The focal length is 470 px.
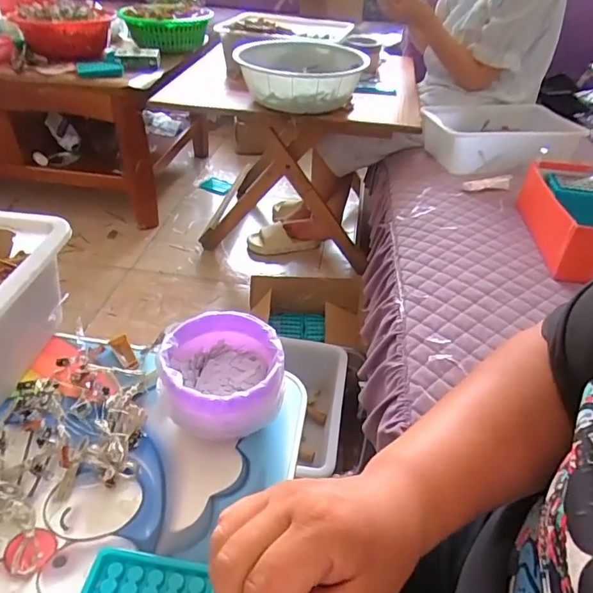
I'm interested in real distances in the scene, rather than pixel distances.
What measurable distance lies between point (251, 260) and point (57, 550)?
1281 millimetres

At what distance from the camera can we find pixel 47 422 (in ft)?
1.476

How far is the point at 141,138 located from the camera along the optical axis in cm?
154.8

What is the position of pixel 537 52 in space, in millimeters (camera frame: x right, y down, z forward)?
(656, -663, 1271)

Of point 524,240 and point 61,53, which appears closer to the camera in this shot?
point 524,240

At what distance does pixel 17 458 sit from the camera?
1.401 ft

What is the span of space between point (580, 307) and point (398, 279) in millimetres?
507

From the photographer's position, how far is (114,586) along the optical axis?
0.343m

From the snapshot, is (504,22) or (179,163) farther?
(179,163)

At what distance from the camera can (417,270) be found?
2.699ft

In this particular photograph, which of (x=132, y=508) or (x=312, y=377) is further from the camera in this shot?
(x=312, y=377)

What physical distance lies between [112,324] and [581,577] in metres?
1.289

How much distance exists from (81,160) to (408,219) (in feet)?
4.358

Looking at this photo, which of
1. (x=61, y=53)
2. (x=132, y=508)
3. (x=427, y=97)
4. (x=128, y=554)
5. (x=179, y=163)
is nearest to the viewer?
(x=128, y=554)

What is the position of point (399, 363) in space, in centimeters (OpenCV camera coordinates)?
(15.0, 9.7, 67.6)

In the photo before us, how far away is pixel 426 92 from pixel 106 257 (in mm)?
1142

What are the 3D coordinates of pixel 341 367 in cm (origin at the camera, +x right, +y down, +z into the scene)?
(9.0, 14.0, 92.8)

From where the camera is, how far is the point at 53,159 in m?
1.678

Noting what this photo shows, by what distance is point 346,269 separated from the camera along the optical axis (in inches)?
63.84

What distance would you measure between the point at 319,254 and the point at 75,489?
129.3 cm

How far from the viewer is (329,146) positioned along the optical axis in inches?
51.78

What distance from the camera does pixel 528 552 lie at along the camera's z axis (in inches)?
11.84

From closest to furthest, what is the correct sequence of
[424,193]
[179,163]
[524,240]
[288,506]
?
1. [288,506]
2. [524,240]
3. [424,193]
4. [179,163]
